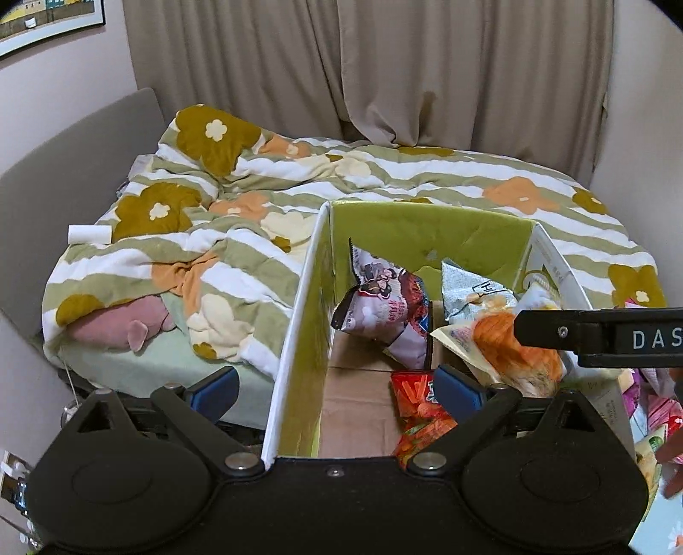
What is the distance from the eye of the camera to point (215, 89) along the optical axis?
1.111 metres

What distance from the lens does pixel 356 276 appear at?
0.303 meters

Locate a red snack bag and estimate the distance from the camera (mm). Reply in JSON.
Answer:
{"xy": [416, 406], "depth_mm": 243}

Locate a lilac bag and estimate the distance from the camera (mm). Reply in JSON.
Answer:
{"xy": [384, 299], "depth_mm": 275}

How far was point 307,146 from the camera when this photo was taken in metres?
1.111

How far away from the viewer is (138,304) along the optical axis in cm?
59.2

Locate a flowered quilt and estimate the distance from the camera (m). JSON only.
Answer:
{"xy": [239, 239], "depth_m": 0.689}

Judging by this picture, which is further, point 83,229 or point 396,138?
point 396,138

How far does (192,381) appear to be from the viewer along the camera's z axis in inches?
23.25

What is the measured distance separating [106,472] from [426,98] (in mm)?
1327

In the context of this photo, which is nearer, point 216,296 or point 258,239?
point 216,296

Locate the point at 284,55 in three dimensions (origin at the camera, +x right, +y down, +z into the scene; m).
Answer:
(-0.204, -0.972, 1.000)

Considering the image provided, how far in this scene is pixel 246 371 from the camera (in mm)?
563

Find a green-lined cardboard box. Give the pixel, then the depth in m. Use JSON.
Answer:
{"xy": [423, 233], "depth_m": 0.331}

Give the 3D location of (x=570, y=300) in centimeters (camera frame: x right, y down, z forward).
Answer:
(22.2, 0.4, 24.1)

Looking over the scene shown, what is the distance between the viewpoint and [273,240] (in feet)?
2.504

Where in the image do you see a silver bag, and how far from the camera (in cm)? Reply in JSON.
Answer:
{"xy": [470, 290], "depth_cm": 29.9}

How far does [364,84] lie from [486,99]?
1.778ft

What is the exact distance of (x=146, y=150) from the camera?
105.2 cm

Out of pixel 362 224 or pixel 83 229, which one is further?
pixel 83 229

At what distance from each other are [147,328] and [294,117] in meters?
1.095

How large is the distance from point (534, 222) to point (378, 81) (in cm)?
105.5
